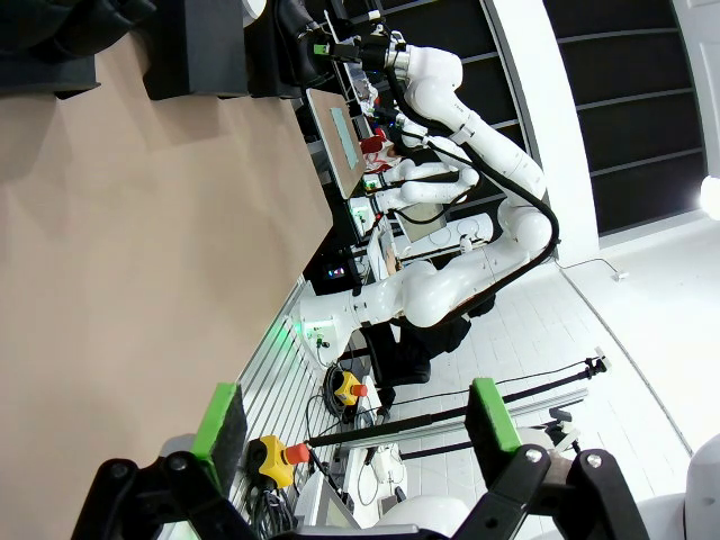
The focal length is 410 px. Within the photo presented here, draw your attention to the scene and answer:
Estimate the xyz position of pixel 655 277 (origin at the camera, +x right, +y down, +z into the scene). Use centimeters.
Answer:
(252.9, 1.0, 284.3)

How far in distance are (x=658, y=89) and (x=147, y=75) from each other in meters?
4.49

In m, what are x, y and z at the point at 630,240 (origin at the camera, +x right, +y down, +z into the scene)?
(2.757, -0.365, 3.501)

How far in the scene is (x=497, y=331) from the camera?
10.706 feet

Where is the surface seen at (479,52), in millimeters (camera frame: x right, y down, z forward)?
(1217, -2260, 3571)

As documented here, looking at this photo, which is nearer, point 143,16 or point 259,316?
point 143,16

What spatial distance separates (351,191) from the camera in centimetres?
210.6

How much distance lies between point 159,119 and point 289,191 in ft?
1.46

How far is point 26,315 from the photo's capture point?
0.23 m

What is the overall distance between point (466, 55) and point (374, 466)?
3886 mm

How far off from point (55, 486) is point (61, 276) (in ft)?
0.56

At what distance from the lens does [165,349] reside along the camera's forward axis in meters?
0.39

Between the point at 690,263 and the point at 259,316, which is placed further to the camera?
the point at 690,263

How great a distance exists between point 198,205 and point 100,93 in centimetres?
20.9

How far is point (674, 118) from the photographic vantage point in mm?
3071

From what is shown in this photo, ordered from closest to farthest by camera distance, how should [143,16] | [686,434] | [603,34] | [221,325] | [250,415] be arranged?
[143,16]
[221,325]
[250,415]
[686,434]
[603,34]

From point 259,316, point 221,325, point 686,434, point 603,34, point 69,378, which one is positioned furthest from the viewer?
point 603,34

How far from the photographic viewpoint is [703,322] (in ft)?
7.00

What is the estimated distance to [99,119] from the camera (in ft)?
1.16

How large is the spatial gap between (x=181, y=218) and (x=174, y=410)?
238 mm

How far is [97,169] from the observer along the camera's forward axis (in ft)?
1.12

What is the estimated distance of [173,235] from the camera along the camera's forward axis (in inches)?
17.87

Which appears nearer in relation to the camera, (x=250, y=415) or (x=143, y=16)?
(x=143, y=16)
